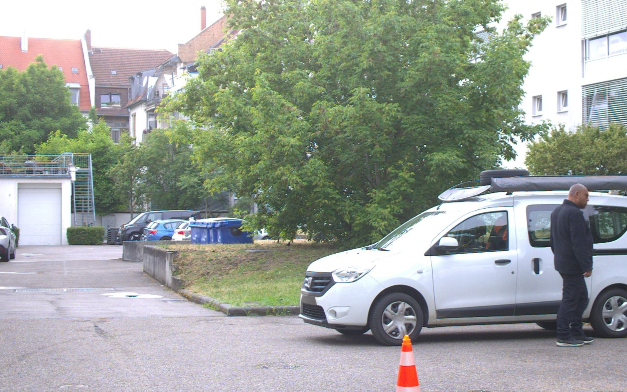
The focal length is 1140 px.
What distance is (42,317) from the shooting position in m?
17.6

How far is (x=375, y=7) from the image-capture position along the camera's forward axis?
1138 inches

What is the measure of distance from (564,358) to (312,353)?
276 cm

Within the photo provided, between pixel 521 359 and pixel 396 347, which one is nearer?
pixel 521 359

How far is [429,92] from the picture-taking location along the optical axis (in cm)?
2407

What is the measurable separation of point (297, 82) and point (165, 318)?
28.6ft

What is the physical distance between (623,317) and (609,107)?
1021 inches

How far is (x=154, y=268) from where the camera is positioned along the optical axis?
30459 millimetres

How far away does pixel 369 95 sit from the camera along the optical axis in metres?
22.9

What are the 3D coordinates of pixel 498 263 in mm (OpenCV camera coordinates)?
(2128, 775, 13188)

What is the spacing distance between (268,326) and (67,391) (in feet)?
23.3

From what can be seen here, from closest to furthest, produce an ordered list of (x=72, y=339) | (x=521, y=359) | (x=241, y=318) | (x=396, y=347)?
(x=521, y=359) < (x=396, y=347) < (x=72, y=339) < (x=241, y=318)

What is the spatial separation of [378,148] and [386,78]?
1.47 metres

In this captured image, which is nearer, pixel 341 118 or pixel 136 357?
pixel 136 357

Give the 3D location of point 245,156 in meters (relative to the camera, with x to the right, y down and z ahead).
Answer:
(-1.53, -0.88, 25.64)

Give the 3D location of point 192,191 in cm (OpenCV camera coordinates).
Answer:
(-753, -24, 7108)

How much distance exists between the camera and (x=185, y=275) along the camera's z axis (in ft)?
80.8

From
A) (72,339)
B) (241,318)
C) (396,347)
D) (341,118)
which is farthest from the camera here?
(341,118)

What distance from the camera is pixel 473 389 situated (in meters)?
9.64

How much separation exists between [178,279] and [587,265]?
14.3m

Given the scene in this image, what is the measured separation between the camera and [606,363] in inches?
453

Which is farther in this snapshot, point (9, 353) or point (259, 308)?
point (259, 308)

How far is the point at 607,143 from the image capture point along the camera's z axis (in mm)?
31943
